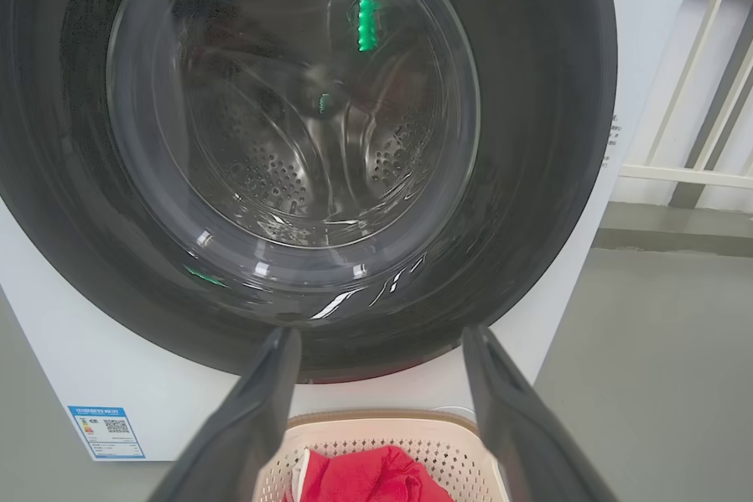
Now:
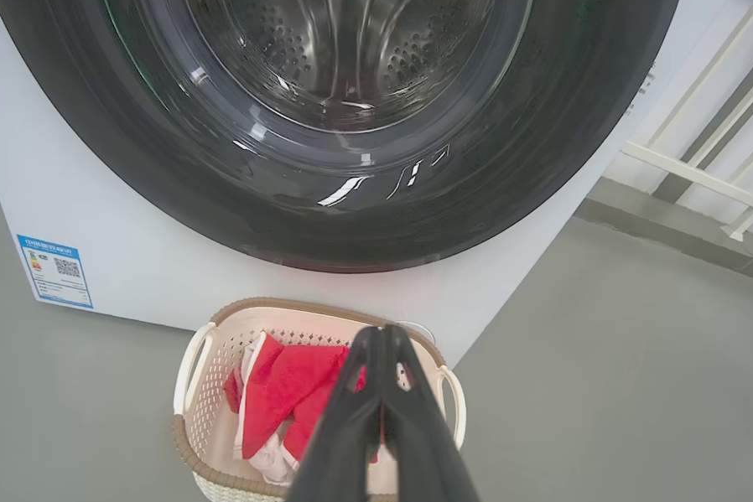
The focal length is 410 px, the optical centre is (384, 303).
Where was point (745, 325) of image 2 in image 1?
out of view
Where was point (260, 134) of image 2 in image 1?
[263, 270]
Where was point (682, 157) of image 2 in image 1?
[687, 164]
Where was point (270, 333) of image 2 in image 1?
[313, 449]
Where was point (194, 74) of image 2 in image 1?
[200, 238]
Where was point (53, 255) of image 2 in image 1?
[102, 417]
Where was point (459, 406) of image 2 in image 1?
hidden
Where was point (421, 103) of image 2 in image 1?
[405, 206]
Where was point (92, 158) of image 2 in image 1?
[122, 325]
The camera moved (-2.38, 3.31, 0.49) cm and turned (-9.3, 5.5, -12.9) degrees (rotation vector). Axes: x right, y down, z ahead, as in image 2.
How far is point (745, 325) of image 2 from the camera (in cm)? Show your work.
In image 1: out of view, so can't triangulate
Depth by eye ≈ 129.1 cm
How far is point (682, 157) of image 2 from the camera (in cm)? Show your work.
In image 1: (687, 164)
Lens distortion: small
Corrected for the turn = (687, 164) rotated by (9.3, -5.5, 12.9) degrees = (674, 166)
Parallax in y = 166 − 157 = 9 px, too small to triangulate
Depth by eye ≈ 150.8 cm
